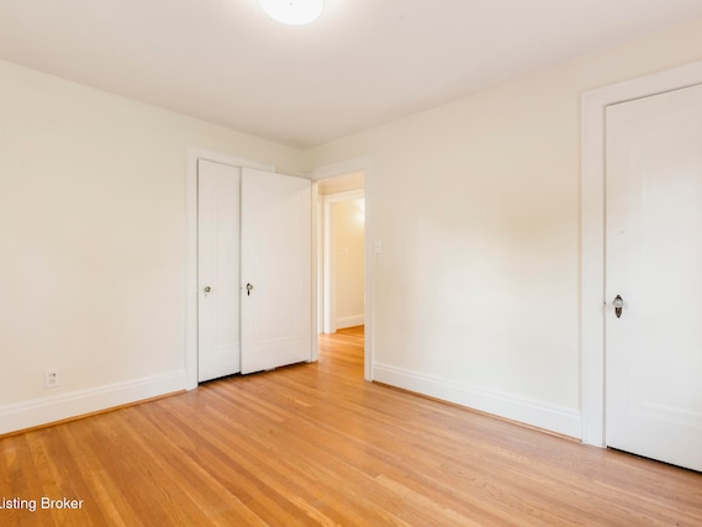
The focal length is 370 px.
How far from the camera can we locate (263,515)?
5.40 feet

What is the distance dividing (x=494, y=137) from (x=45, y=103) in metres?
3.21

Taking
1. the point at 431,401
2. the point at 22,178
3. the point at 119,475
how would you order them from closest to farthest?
the point at 119,475 → the point at 22,178 → the point at 431,401

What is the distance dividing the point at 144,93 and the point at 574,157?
3.12 meters

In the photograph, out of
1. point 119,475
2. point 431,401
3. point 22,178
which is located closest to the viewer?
point 119,475

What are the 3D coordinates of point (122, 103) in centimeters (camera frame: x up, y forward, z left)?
(127, 286, 181)

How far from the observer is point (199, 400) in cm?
301

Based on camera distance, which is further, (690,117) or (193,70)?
(193,70)

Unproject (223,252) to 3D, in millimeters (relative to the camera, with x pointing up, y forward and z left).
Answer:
(109, 3555, 1243)

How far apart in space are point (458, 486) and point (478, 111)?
2.54m

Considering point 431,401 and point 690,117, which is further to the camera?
point 431,401

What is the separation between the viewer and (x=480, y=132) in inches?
112

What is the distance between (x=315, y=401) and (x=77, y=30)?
115 inches

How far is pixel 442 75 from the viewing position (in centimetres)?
260

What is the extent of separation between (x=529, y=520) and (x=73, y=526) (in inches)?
77.8

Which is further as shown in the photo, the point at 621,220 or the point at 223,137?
the point at 223,137

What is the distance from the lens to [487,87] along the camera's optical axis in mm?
2769

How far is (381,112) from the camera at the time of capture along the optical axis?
10.6 feet

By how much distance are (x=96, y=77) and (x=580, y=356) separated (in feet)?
12.4

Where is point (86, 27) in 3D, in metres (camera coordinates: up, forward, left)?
(1.31, 2.00, 1.47)

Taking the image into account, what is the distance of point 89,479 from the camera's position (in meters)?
1.88

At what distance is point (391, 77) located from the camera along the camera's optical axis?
260cm

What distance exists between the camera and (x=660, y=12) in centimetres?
197
